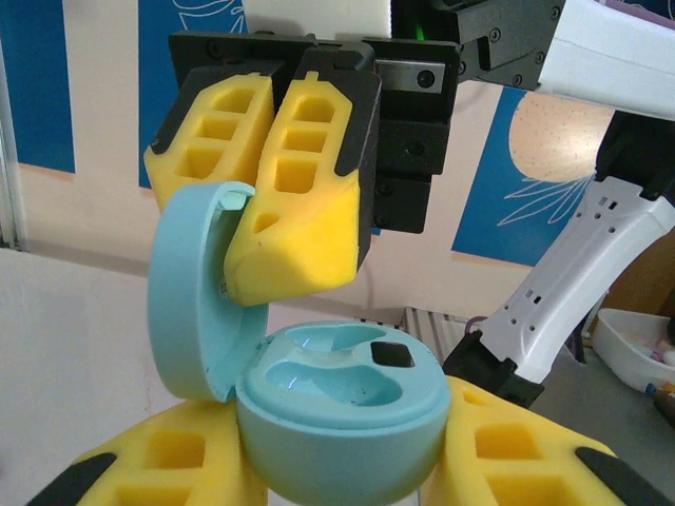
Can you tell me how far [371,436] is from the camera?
5.9 cm

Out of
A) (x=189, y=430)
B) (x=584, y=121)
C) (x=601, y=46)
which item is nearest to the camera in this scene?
(x=189, y=430)

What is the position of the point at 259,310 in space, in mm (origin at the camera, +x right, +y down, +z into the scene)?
(-19, 14, 100)

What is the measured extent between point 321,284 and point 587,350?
78.5 cm

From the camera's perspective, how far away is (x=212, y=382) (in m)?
0.071

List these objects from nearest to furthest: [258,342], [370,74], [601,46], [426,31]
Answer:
[258,342], [370,74], [426,31], [601,46]

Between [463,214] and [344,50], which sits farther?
[463,214]

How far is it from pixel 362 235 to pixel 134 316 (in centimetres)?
56.1

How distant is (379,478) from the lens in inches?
2.42

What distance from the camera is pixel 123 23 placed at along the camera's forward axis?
603mm

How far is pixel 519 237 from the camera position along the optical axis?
688 millimetres

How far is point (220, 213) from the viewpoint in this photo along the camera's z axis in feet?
0.269

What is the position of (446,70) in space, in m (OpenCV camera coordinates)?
(0.036, -0.060, 0.136)

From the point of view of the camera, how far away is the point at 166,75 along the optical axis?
627mm

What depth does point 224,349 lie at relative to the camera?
3.19 inches

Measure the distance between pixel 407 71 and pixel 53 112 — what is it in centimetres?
73.0

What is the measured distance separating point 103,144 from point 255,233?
71.5cm

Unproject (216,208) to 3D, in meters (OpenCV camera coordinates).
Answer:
(-0.023, -0.008, 0.077)

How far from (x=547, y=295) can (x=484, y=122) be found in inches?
13.32

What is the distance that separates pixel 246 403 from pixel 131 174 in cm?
72.7

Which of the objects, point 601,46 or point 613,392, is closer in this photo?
point 601,46

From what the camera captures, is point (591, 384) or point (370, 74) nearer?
point (370, 74)

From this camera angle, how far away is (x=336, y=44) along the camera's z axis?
0.129 meters
